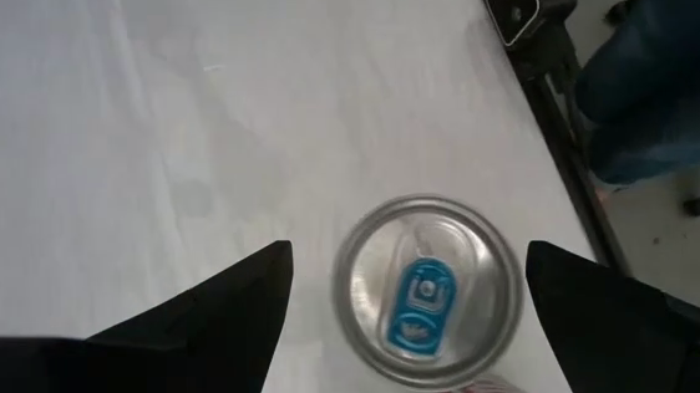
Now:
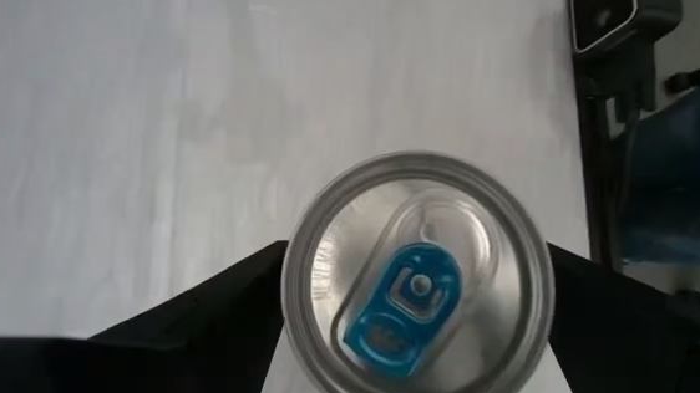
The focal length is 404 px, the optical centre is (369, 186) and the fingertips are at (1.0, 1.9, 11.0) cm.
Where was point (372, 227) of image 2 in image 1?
[383, 257]
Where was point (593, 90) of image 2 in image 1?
[531, 71]
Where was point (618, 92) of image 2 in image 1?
[550, 68]
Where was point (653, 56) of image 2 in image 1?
[566, 32]
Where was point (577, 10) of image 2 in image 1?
[495, 11]
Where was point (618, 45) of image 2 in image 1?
[536, 31]
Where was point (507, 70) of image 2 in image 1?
[454, 77]
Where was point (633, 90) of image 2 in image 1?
[561, 63]
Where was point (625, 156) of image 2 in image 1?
[574, 118]
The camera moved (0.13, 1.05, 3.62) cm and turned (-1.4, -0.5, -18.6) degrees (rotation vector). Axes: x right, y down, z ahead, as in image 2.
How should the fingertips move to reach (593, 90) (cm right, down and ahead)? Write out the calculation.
Match in image 1: (531, 71)
Lens distortion: small
Without the rotation = (531, 71) rotated by (1.4, 0.5, 18.6) degrees = (566, 119)
Shift in y = 119 - 90 = 29 px
Pixels from centre = 119 - 186 = -67 px
Depth = (focal length × move down - pixels from centre × move ahead) / shift = (404 × 1.05 - (-67) × 3.62) / 29 = (424.2 - (-242.54)) / 29 = 666.74 / 29 = 23.0 cm
Right of the camera ≈ 12.9 cm
Down from the camera ≈ -5.5 cm
From the fingertips = (right, down, depth) - fingertips = (12.9, -5.5, 23.0) - (1.0, 1.9, 11.0) = (11.9, -7.4, 12.0) cm
Between the fingers? no
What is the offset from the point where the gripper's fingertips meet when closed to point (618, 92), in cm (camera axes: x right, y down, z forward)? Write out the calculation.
Match in image 1: (550, 68)
Lens distortion: small
Without the rotation = (550, 68) rotated by (1.4, 0.5, 18.6) degrees = (585, 122)
Shift in x = 585 - 618 = -33 px
Pixels from centre = 585 - 369 = 216 px
Depth = (focal length × move right - pixels from centre × move ahead) / shift = (404 × 0.13 - 216 × 3.62) / (-33) = (52.52 - 781.92) / (-33) = -729.4 / (-33) = 22.1 cm
Right of the camera ≈ 13.8 cm
Down from the camera ≈ -5.2 cm
From the fingertips = (right, down, depth) - fingertips = (13.8, -5.2, 22.1) - (1.0, 1.9, 11.0) = (12.8, -7.1, 11.1) cm
Between the fingers? no
